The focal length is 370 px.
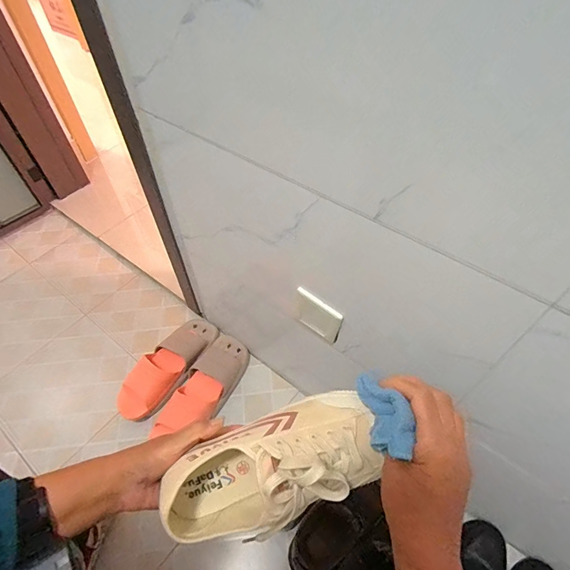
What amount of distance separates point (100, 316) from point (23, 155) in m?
0.612

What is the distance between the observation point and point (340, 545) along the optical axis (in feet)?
2.036

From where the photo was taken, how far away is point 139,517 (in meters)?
0.716

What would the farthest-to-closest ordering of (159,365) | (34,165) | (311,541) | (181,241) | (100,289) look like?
(34,165), (100,289), (159,365), (181,241), (311,541)

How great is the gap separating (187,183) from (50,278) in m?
0.696

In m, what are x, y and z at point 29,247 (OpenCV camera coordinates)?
(-0.788, -0.115, 1.143)

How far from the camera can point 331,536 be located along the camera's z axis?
0.634 m

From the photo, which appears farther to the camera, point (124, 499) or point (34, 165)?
point (34, 165)

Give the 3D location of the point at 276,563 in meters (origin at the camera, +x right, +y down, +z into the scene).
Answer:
(-0.015, 0.525, 0.697)

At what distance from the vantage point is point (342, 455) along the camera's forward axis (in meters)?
0.340

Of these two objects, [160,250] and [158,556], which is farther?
[160,250]

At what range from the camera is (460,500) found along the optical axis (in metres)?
0.285

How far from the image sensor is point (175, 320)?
98.3cm

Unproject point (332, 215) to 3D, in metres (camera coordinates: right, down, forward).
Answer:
(0.114, -0.167, 0.889)

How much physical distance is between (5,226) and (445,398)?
4.428 feet

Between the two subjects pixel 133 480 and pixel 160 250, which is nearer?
pixel 133 480

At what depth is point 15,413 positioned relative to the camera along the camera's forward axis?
2.851ft

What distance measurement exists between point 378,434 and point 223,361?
0.621 meters

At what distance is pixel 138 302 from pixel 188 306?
157 millimetres

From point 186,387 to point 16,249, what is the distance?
0.744 metres

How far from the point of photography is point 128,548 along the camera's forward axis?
693 millimetres

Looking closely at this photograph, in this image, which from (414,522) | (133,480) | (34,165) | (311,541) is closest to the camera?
(414,522)

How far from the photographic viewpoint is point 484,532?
0.675 m
